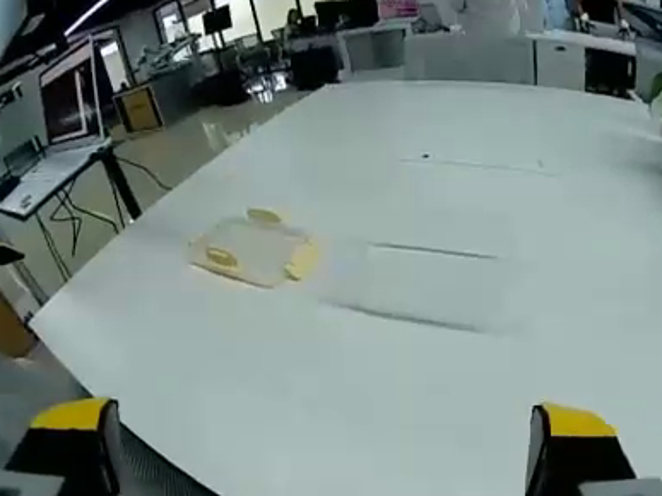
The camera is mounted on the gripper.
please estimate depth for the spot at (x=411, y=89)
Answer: Along the camera's viewing axis, the spot at (x=411, y=89) is 39.9in out.
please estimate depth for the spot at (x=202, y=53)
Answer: Along the camera's viewing axis, the spot at (x=202, y=53) is 178.9in out.
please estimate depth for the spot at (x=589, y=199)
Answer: Along the camera's viewing axis, the spot at (x=589, y=199) is 16.9in out.
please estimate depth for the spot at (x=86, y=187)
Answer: Along the camera's viewing axis, the spot at (x=86, y=187) is 128.0in out.
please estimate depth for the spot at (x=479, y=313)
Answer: Along the camera's viewing axis, the spot at (x=479, y=313) is 13.1in out.
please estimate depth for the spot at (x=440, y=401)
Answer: Along the camera's viewing axis, the spot at (x=440, y=401) is 10.7in out.
